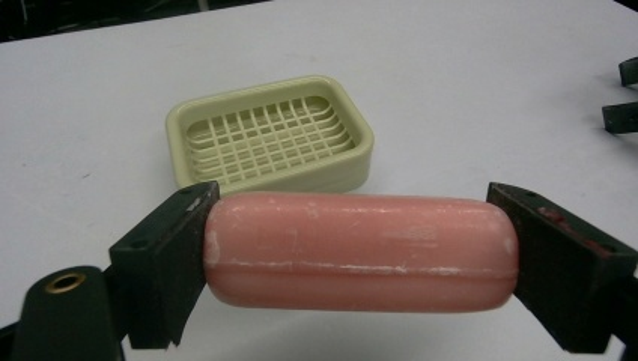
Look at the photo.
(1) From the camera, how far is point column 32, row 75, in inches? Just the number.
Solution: 10.7
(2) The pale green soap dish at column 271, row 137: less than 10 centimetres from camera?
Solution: no
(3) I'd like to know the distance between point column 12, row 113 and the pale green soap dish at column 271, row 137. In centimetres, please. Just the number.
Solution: 20.2
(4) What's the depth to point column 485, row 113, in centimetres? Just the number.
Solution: 27.6
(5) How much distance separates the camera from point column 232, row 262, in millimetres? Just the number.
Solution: 76
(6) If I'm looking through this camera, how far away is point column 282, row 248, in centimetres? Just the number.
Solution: 7.6
